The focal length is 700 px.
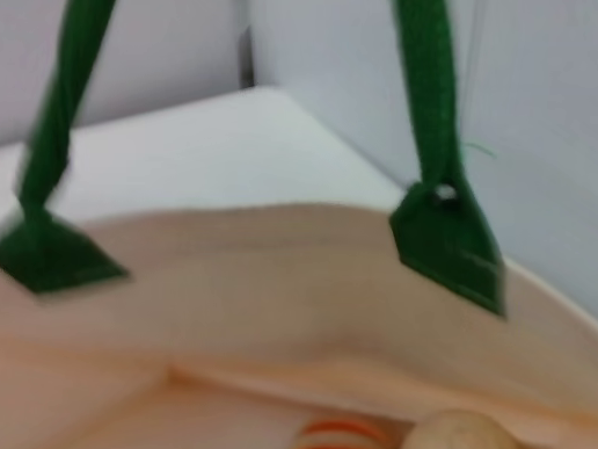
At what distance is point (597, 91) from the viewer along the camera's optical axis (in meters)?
0.412

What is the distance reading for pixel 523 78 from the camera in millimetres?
464

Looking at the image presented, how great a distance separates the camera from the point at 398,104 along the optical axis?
60.2cm

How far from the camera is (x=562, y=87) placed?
1.430 ft

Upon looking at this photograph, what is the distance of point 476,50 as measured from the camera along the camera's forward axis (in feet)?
1.629

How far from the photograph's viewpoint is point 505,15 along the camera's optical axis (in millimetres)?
460

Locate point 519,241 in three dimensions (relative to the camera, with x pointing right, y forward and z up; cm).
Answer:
(16.4, 51.9, -1.3)

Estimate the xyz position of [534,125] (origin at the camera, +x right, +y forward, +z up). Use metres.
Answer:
(0.157, 0.468, 0.066)

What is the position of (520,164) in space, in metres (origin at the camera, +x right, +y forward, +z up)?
(0.156, 0.493, 0.042)

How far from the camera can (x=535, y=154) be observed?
18.71 inches

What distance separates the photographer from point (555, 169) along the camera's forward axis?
46.4 centimetres

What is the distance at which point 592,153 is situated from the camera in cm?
43.1
